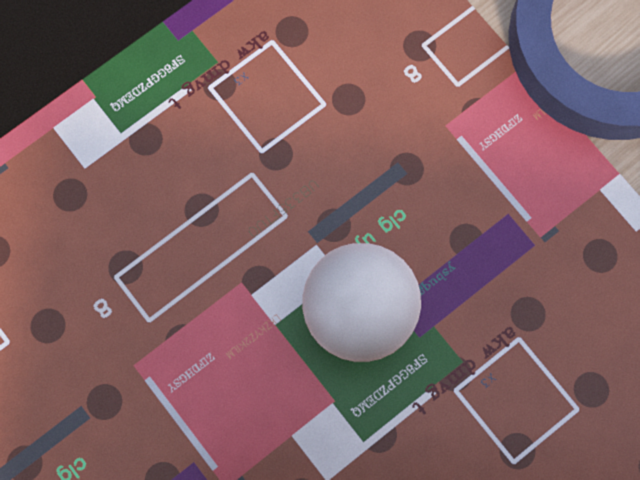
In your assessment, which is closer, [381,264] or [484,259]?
[381,264]

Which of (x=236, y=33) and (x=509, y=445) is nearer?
(x=509, y=445)

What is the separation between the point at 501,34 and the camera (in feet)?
1.96

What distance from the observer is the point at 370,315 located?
1.671 feet

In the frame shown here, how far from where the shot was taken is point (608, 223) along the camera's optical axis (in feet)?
1.89

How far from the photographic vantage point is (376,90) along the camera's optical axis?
0.59 meters

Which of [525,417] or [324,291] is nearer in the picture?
[324,291]

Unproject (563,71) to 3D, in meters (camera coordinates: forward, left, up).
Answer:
(0.567, -0.123, 0.085)

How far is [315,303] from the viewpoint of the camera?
0.52 m

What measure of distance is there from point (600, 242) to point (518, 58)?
104mm

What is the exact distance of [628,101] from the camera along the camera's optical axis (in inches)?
22.19

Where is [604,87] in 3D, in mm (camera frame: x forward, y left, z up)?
(592, -150, 81)

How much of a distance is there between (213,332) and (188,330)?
0.01m

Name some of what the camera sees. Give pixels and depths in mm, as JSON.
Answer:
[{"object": "ball", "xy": [361, 302], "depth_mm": 509}]

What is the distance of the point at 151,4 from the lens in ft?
4.37

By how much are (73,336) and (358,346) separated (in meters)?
0.15

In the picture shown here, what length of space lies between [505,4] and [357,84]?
0.302ft

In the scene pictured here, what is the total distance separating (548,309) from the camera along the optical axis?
56.5cm
